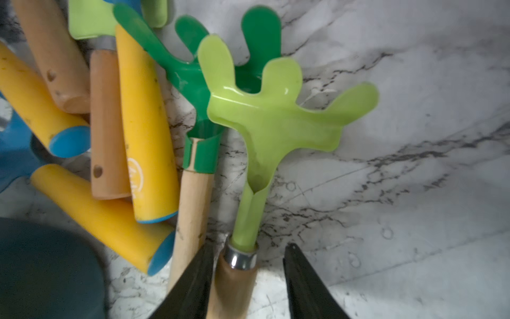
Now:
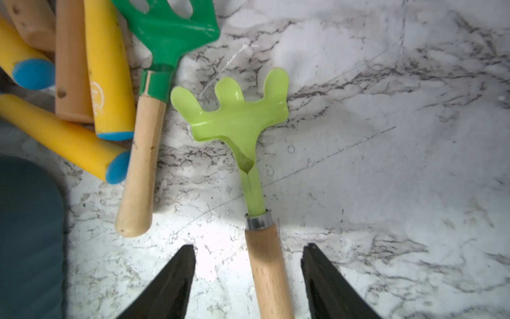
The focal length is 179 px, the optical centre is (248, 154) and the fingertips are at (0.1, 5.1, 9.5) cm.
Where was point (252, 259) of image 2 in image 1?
out of view
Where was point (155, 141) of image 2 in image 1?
[203, 225]
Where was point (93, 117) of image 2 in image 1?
[132, 199]
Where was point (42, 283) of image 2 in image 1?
out of view
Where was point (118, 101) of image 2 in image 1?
[159, 179]
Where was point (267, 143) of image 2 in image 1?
[350, 223]
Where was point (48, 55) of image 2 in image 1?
[85, 117]
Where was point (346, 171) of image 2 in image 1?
[481, 271]
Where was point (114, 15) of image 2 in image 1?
[152, 71]
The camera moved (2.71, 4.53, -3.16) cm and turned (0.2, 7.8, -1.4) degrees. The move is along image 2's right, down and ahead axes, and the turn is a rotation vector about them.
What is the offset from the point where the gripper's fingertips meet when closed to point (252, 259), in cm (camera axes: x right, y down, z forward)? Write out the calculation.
Match in image 1: out of view, so can't triangulate
Depth by eye ≈ 12.4 cm
Right of the camera ≈ 0.3 cm
Down from the camera ≈ 6.8 cm
Offset = (right, down, depth) - fingertips = (0.3, 6.8, 12.4) - (0.1, 5.1, 9.5) = (0.2, 1.7, 2.9) cm
If I closed now, would that point be between the fingertips? no
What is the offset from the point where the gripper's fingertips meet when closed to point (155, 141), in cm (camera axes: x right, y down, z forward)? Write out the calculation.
Match in image 1: (203, 225)
Lens distortion: small
Without the rotation = (203, 225) rotated by (-0.2, -7.8, 1.4) degrees = (174, 228)
Shift in y = 228 - 141 = 87 px
Pixels from centre = 228 - 154 = 74 px
Depth = (focal length * move down - pixels from centre * move ahead) / shift = (179 * 4.53 - 74 * (-3.16)) / 87 = (810.87 - (-233.84)) / 87 = 1044.71 / 87 = 12.0 cm
Right of the camera = (x - centre x) * depth / focal length = (155 - 248) * 12.0 / 179 = -6.2 cm
Down from the camera = (y - centre y) * depth / focal length = (141 - 154) * 12.0 / 179 = -0.9 cm
Offset = (right, down, depth) - fingertips = (-6.2, -0.9, 12.0) - (0.1, 5.1, 9.5) = (-6.3, -6.0, 2.5) cm
If I closed now, would that point be between the fingertips? no
